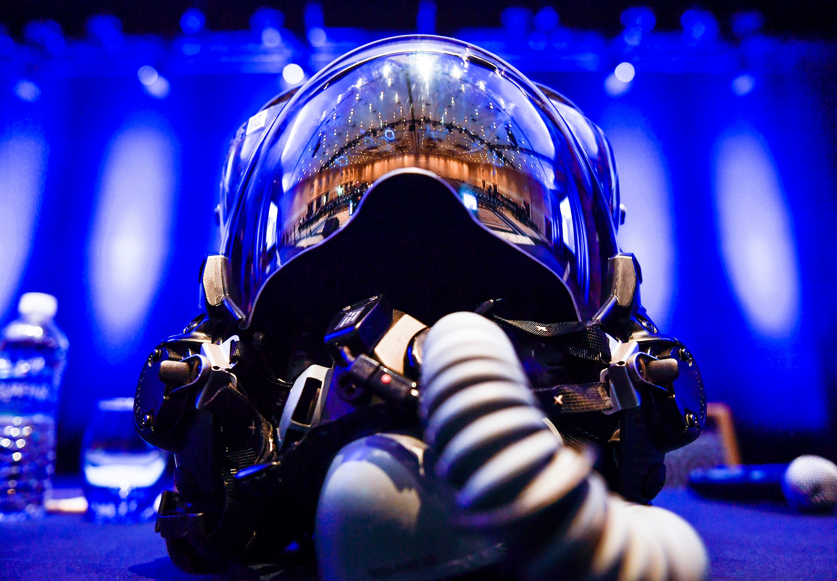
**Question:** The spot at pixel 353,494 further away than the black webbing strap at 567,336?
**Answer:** No

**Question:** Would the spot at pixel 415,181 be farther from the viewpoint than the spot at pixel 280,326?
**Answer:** No

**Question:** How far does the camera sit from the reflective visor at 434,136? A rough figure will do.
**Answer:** 368 millimetres

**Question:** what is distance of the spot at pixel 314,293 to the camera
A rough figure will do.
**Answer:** 377 millimetres

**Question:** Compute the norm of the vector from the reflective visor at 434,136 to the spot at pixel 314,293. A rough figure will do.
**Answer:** 113 millimetres

